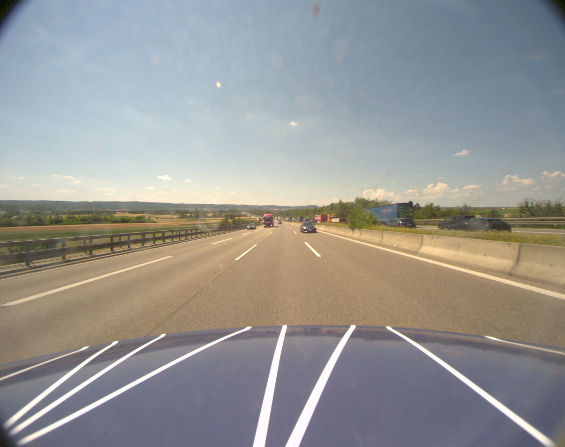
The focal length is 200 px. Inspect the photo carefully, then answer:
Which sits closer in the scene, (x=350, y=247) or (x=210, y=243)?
(x=350, y=247)

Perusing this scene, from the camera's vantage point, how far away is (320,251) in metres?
11.0

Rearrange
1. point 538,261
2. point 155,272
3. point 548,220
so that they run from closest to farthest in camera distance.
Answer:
1. point 538,261
2. point 155,272
3. point 548,220

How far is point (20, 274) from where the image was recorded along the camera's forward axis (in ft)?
25.3

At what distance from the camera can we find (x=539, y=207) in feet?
76.3

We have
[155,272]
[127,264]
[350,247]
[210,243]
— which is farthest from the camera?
[210,243]

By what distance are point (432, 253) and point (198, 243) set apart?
1722 centimetres

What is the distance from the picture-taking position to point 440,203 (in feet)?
130

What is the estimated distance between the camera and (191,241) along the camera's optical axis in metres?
20.7

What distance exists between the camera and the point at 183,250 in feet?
44.7

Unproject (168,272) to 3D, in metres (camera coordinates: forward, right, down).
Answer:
(7.46, -4.19, 1.78)

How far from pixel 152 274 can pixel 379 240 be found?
38.2ft

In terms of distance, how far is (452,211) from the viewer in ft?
121

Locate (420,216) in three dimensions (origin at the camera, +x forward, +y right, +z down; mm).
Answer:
(42951, 29582, -1538)

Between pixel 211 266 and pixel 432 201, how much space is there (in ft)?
156

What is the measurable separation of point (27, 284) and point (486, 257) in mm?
14046

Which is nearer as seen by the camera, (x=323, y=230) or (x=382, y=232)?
(x=382, y=232)

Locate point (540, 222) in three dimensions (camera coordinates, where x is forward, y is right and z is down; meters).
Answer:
(20.27, 26.25, -0.07)

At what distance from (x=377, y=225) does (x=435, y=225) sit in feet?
82.4

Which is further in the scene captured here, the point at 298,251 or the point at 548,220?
the point at 548,220

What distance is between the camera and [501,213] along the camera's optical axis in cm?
2753

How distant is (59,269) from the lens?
868 cm

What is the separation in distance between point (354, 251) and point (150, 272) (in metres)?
9.18
